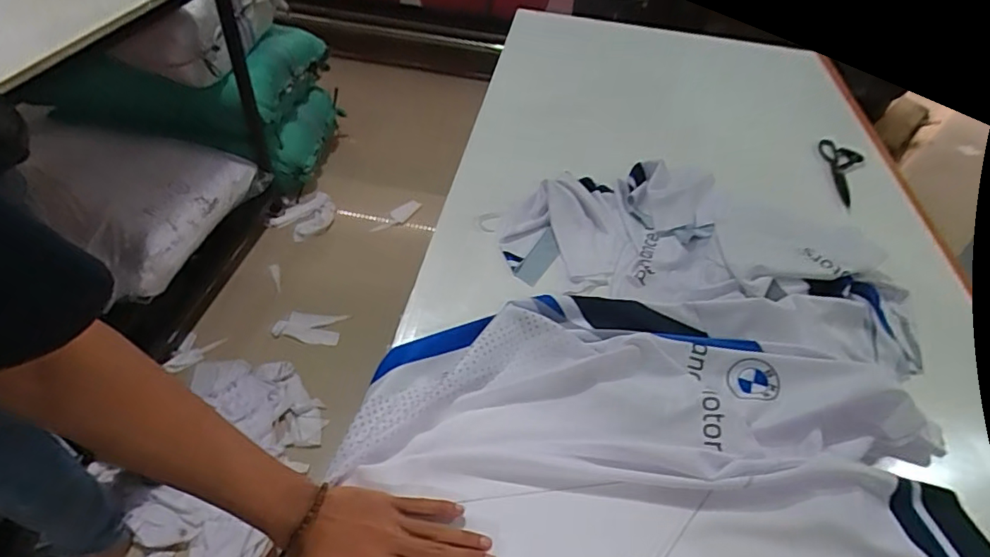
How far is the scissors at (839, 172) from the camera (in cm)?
95.9
